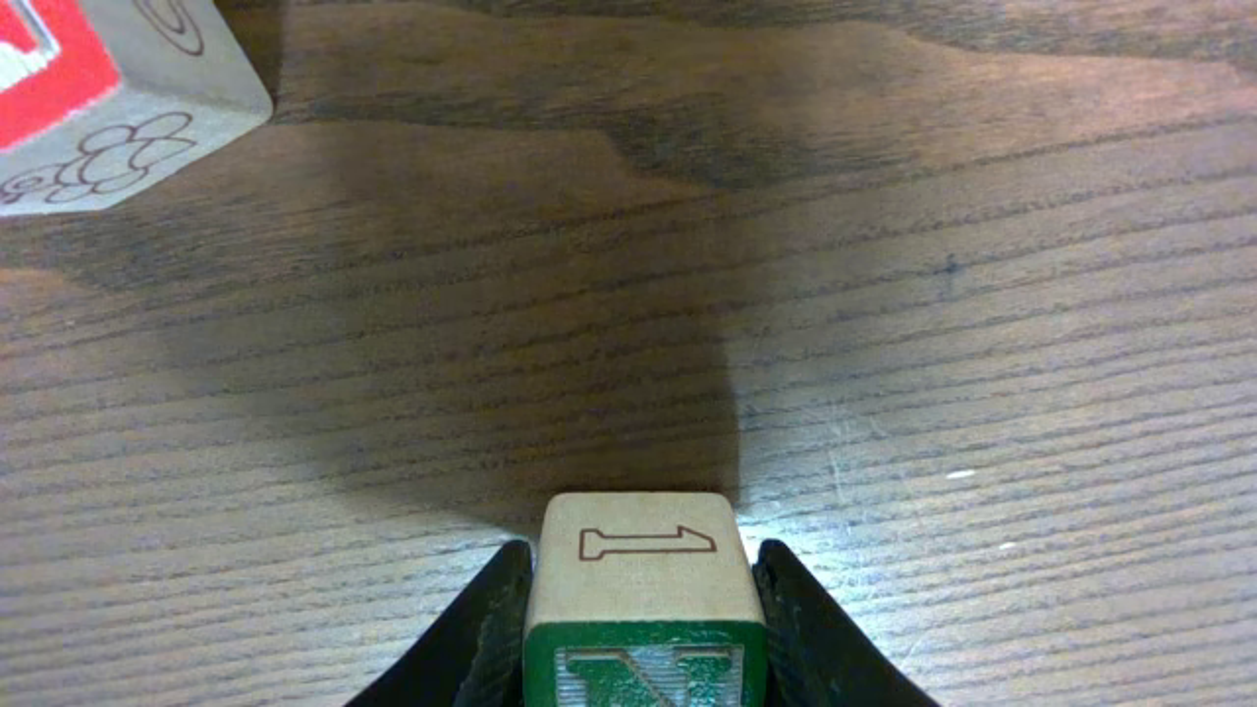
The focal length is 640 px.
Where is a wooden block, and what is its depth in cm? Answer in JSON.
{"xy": [643, 627], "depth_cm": 7.6}
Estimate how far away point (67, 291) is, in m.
0.091
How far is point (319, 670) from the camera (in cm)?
11.0
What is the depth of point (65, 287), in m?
0.091
